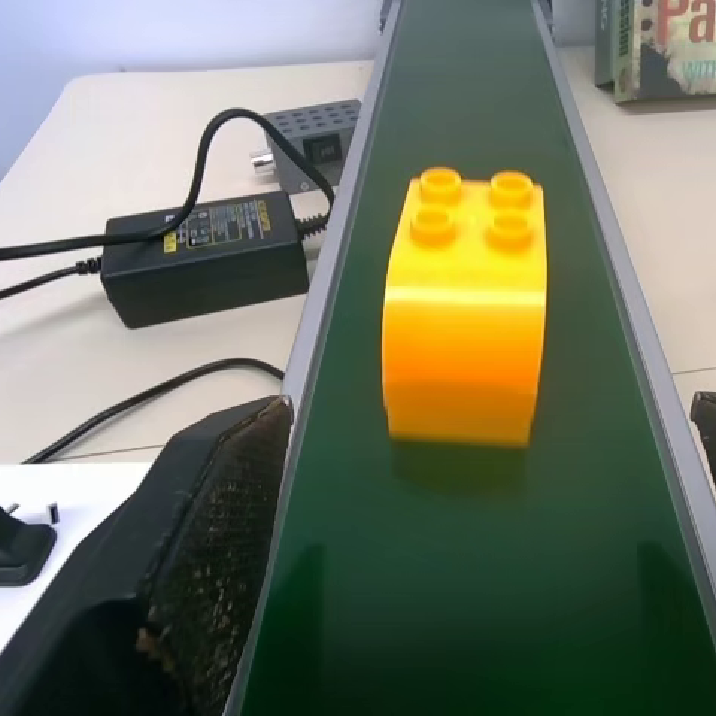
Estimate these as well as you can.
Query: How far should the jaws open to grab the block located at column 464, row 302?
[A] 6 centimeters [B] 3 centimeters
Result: B
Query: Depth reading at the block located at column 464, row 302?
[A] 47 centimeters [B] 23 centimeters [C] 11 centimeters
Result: C
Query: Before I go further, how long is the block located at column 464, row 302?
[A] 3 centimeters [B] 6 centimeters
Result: B
